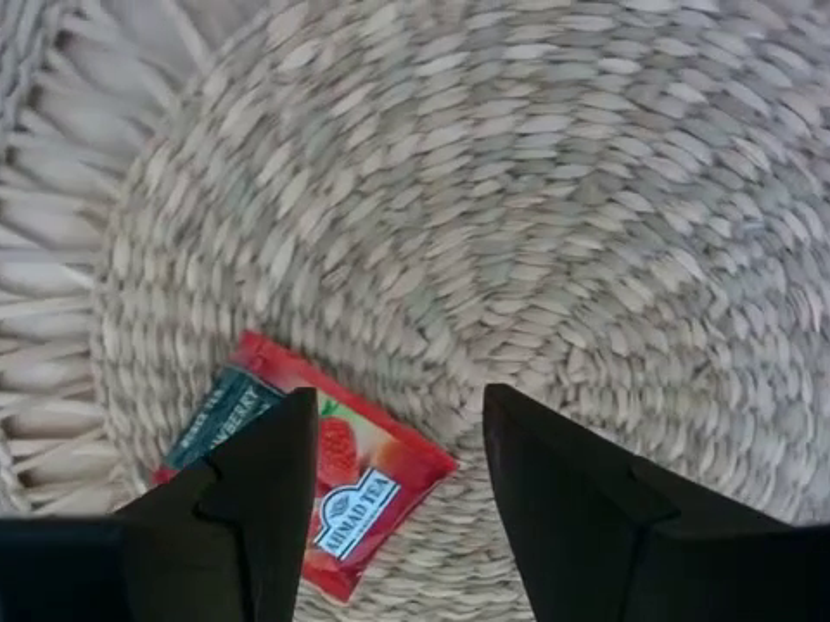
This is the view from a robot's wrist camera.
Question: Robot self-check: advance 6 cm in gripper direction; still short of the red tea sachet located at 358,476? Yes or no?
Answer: no

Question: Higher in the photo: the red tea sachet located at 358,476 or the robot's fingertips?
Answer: the robot's fingertips

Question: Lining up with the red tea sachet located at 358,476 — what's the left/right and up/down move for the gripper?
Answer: left by 0.8 cm / down by 4.9 cm

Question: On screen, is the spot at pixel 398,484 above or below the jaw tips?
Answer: below

